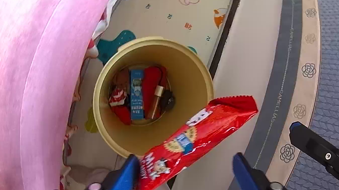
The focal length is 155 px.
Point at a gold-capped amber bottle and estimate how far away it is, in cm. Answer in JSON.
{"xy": [156, 101], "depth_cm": 53.1}
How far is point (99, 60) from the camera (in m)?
0.47
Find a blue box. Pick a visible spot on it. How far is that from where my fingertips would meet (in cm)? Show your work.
Where the fingertips would meet: at (185, 156), depth ≈ 13.1 cm
Blue box: at (136, 96), depth ≈ 50.5 cm
Forward = object depth − fingertip depth = 50.5 − 13.1 = 37.4 cm
Right of the fingertips ≈ -16.7 cm
Down from the fingertips ≈ -10.1 cm
Distance = √(forward² + right² + down²) = √(37.4² + (-16.7)² + (-10.1)²) = 42.2 cm
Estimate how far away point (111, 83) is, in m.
0.46
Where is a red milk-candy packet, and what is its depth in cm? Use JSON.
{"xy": [198, 141], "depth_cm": 10.4}
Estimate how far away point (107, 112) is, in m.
0.40
